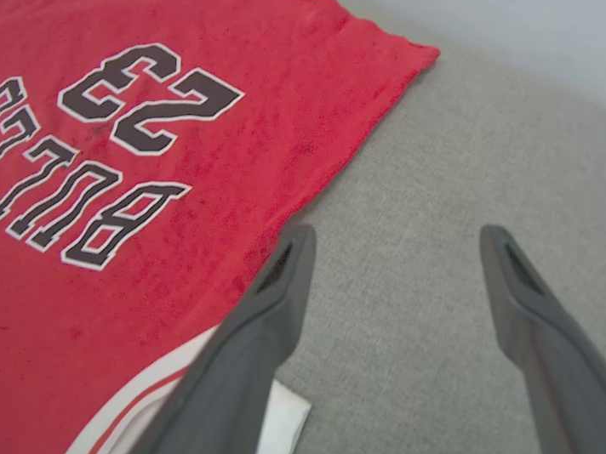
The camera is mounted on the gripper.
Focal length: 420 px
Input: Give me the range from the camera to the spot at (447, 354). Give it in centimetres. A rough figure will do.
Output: 23 cm.
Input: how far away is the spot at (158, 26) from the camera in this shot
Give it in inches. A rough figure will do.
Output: 14 in.
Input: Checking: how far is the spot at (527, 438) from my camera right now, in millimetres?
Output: 205 mm.
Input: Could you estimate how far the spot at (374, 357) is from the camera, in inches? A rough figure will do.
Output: 9 in.
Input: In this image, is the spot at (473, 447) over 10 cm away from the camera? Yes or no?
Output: Yes.
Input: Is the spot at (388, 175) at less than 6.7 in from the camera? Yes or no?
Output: No.
